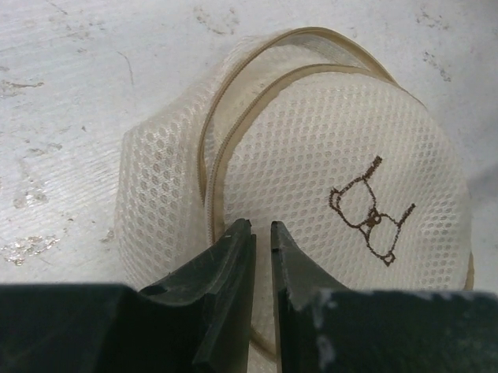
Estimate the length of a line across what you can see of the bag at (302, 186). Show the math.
True size ≈ 17.3 cm
Opposite edges: (123, 263), (439, 128)
Size in the image = √((439 − 123)² + (263 − 128)²) = 344 px
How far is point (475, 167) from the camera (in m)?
0.25
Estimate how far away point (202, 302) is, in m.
0.06
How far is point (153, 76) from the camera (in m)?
0.18
